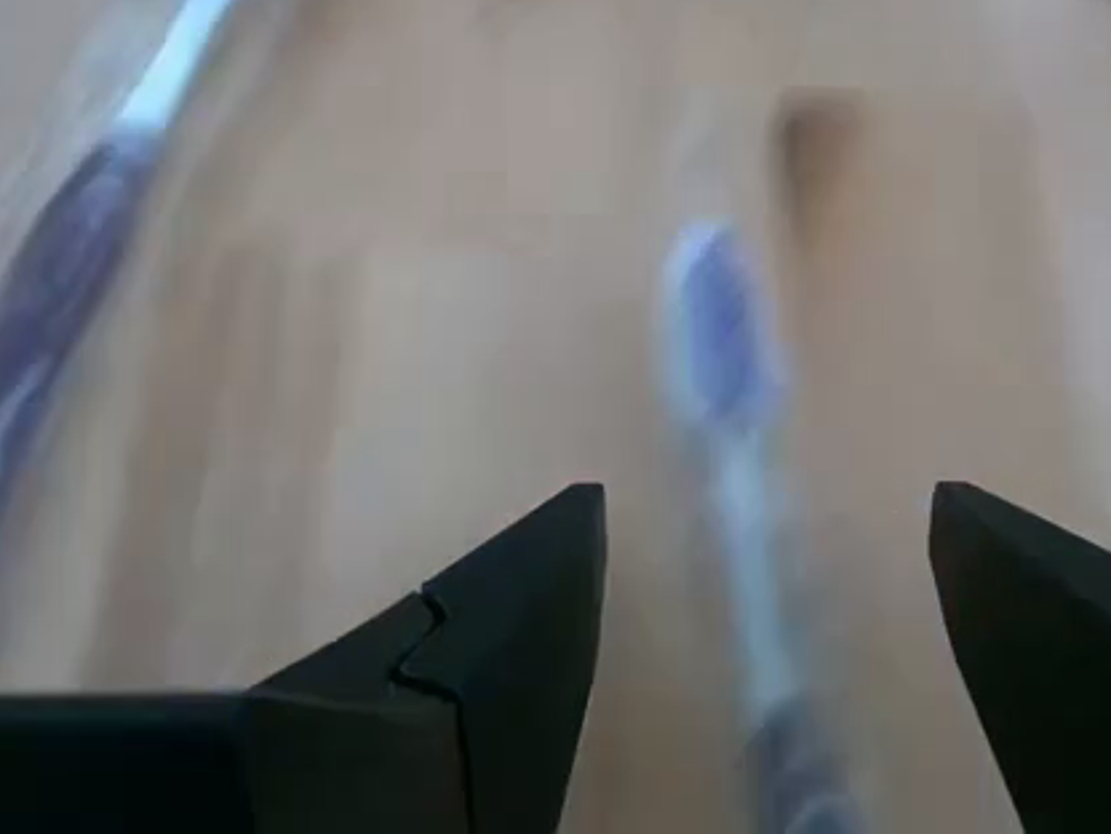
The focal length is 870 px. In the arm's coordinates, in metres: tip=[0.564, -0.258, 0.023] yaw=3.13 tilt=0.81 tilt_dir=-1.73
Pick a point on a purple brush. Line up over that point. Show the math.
Purple brush: pixel (743, 514)
Where the gripper would land: (744, 536)
Offset right in the image ≈ 0.000 m
Offset up in the image ≈ 0.003 m
Image right, in the arm's axes = (cos(yaw), sin(yaw)) = (cos(3.13), sin(3.13)) = (-1.000, 0.012)
Image up, in the arm's axes = (-sin(yaw), cos(yaw)) = (-0.012, -1.000)
Move = offset right * image right + offset up * image up = 0.000 * (-1.000, 0.012) + 0.003 * (-0.012, -1.000) = (0.000, -0.003) m
New position = tip + move = (0.564, -0.258) + (0.000, -0.003) = (0.564, -0.261) m
Length of the move = sqrt(0.000^2 + (-0.003)^2) = 0.003 m
Lined up to begin with (within 0.02 m)? 0.003 < 0.02, so yes
